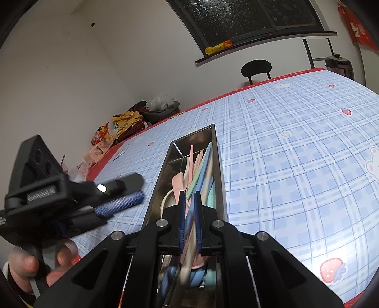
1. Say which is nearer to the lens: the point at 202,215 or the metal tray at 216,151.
The point at 202,215
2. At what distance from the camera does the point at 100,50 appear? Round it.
102 centimetres
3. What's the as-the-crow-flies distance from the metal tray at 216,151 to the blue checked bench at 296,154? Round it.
12 centimetres
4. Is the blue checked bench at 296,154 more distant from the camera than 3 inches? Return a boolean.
True
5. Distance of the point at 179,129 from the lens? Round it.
46 centimetres
